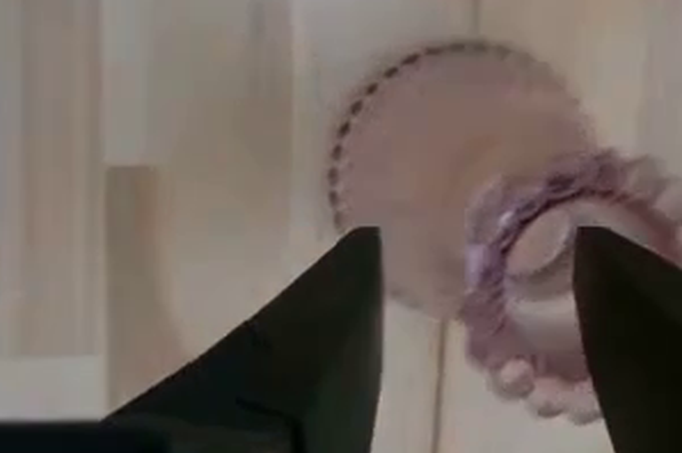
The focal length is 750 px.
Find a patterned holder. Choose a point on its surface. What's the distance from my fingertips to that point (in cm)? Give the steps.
Where the fingertips would meet: pixel (496, 266), depth ≈ 10.9 cm
Patterned holder: pixel (470, 168), depth ≈ 18.1 cm
Ahead = object depth - fingertip depth = 18.1 - 10.9 = 7.2 cm
Right of the fingertips ≈ 0.1 cm
Down from the fingertips ≈ -1.2 cm
Distance = √(ahead² + right² + down²) = √(7.2² + 0.1² + (-1.2)²) = 7.3 cm
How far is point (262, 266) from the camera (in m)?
0.178
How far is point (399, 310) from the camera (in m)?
0.184
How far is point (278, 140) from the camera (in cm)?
17.4
